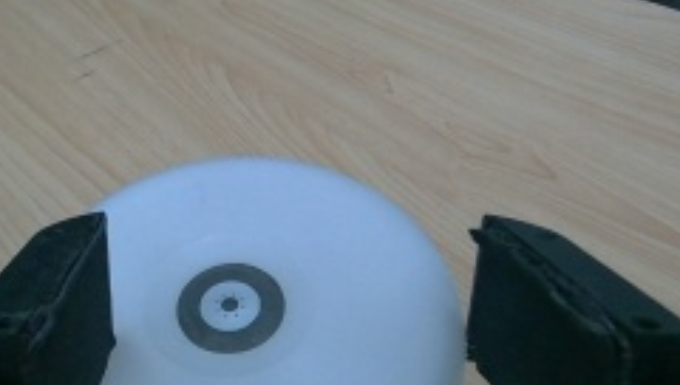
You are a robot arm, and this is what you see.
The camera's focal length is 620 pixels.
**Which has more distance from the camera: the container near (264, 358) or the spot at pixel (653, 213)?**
The spot at pixel (653, 213), I'd say.

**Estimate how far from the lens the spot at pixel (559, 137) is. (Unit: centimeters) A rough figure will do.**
About 33 centimeters from the camera.

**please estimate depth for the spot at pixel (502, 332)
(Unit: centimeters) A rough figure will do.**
About 9 centimeters.

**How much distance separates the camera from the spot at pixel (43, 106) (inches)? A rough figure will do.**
That's 14 inches.

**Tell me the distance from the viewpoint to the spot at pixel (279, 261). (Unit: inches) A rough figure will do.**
4 inches.

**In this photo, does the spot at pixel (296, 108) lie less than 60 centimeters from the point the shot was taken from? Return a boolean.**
true

